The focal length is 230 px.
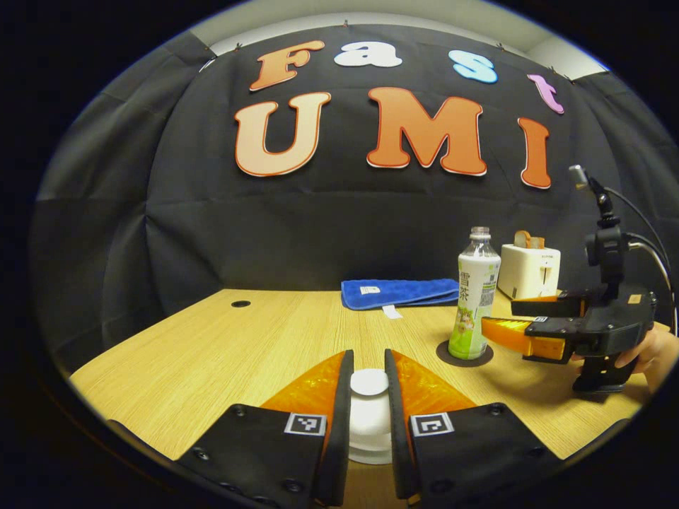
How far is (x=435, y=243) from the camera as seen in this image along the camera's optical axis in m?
0.606

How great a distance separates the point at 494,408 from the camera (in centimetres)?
5.3

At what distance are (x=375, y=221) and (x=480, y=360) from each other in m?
0.476

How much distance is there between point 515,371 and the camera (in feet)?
0.677

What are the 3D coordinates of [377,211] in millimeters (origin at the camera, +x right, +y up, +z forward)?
(104, 138, 614)

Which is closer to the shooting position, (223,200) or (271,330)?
(271,330)

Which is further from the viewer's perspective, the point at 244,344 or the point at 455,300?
the point at 455,300

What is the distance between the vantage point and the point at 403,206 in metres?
0.599

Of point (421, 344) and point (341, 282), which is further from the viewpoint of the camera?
point (341, 282)

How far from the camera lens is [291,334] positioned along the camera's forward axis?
1.344 ft

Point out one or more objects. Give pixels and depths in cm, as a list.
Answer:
- white lid [369, 403]: 8.8 cm
- bottle [476, 297]: 24.7 cm
- folded blue towel [397, 292]: 55.4 cm
- wooden table [217, 354]: 31.0 cm

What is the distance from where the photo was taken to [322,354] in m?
0.338

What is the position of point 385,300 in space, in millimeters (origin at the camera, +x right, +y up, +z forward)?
(110, -127, 536)

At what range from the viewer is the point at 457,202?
0.563 meters

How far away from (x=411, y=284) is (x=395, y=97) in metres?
0.656

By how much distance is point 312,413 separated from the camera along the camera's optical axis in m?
0.074

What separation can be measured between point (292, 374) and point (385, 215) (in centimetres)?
50.2

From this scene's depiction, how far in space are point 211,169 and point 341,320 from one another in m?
0.636
